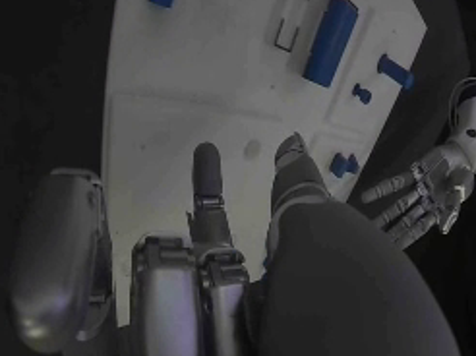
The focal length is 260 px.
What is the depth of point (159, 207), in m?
0.208
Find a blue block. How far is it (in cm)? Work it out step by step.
Location: (333, 35)
Endpoints: (314, 82), (347, 0)
Size in pixels = sqrt((347 - 314)^2 + (82 - 0)^2) = 88 px
True size ≈ 6.5 cm
Distance from the camera = focal length * true size / size in pixels = 260 * 6.5 / 88 = 19.2 cm
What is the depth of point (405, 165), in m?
0.538
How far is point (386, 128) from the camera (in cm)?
39.4
